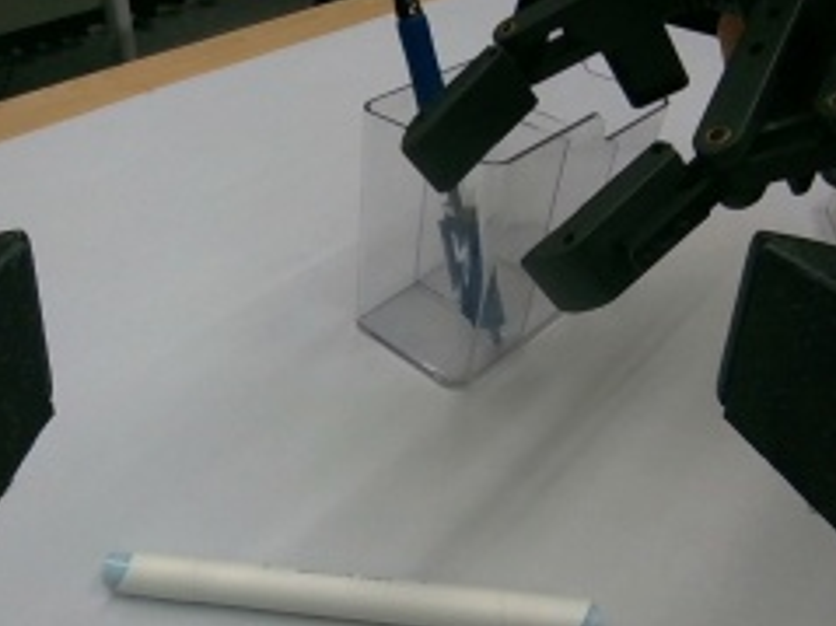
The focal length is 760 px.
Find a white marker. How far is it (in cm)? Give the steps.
Location: (152, 575)
Edge pixels: (105, 572), (599, 624)
Span in pixels = sqrt((599 - 105)^2 + (624 - 572)^2) = 497 px
Real span: about 14.8 cm
Depth = focal length * real span / span in pixels = 760 * 14.8 / 497 = 22.6 cm
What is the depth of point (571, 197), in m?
0.287
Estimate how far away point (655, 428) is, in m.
0.290
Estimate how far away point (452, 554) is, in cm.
24.7
